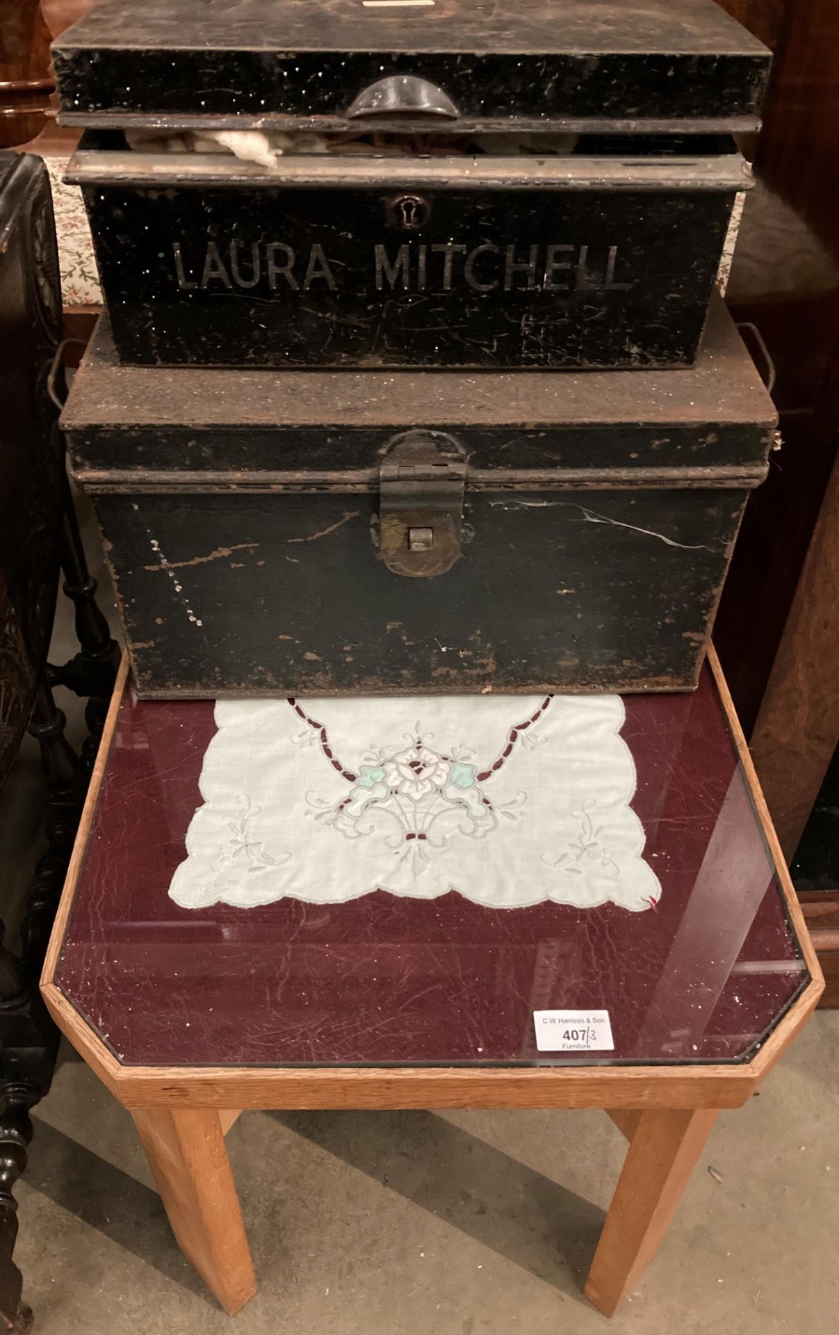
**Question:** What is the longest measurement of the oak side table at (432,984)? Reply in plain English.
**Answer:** From one end to the other, the oak side table at (432,984) is roughly 458mm.

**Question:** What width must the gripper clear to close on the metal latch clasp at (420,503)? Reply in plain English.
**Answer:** To grasp the metal latch clasp at (420,503), the gripper must open about 50mm.

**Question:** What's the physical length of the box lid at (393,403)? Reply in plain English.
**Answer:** At its longest, the box lid at (393,403) measures roughly 433mm.

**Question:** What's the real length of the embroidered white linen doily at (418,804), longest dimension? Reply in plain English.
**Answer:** Judging from the image, the embroidered white linen doily at (418,804) is about 276mm long.

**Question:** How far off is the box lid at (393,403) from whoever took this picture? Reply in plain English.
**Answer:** The distance from the camera to the box lid at (393,403) comes out to 1001mm.

